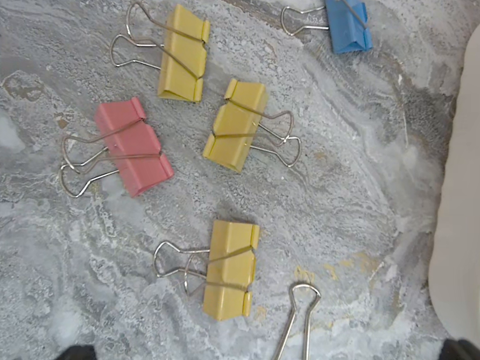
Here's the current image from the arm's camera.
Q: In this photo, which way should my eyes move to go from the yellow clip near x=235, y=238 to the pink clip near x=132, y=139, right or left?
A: Left
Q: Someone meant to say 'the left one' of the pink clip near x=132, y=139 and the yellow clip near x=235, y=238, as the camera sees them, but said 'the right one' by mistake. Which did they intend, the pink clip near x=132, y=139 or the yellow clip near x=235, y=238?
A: The pink clip
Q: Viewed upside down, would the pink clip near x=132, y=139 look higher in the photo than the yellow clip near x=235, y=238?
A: No
